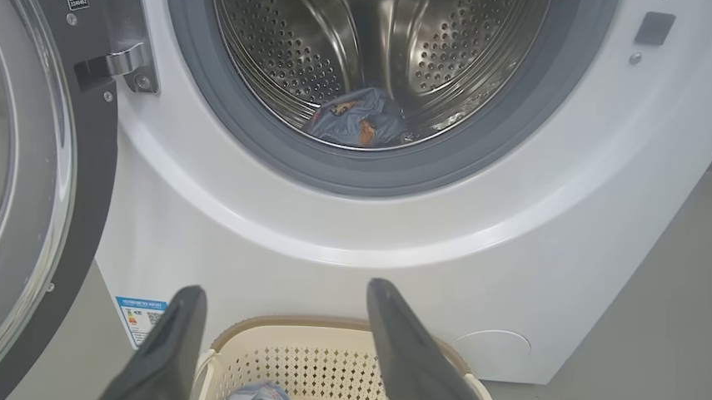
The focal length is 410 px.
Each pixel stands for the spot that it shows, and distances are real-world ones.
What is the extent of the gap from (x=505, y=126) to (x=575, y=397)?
0.42m

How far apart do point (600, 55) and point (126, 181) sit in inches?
15.94

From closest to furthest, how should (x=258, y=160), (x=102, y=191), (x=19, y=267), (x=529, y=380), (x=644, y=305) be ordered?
1. (x=19, y=267)
2. (x=102, y=191)
3. (x=258, y=160)
4. (x=529, y=380)
5. (x=644, y=305)

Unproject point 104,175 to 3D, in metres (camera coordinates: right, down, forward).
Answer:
(-0.188, -0.019, 0.284)

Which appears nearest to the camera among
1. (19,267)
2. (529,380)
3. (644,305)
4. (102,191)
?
(19,267)

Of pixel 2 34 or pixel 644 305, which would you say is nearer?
pixel 2 34

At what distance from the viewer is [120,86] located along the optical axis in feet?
1.04

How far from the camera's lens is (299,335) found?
0.46 m

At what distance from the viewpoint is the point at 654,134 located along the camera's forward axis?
1.157 feet

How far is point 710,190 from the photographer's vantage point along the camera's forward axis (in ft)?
3.59

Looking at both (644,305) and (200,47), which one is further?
(644,305)

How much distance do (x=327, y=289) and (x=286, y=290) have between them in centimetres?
4.6

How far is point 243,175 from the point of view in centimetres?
38.2

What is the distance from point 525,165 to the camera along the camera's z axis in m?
0.39

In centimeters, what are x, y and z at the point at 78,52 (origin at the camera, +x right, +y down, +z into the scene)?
(-17.7, -9.6, 24.2)

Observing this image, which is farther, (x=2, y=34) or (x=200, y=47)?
(x=200, y=47)

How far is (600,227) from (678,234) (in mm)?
669

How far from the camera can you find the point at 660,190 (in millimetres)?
383

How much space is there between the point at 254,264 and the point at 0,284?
254mm

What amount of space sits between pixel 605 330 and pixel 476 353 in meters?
0.29

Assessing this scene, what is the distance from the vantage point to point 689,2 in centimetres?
31.2

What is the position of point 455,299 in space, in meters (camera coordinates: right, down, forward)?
(0.105, 0.108, 0.454)

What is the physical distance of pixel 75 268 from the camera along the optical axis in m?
0.28
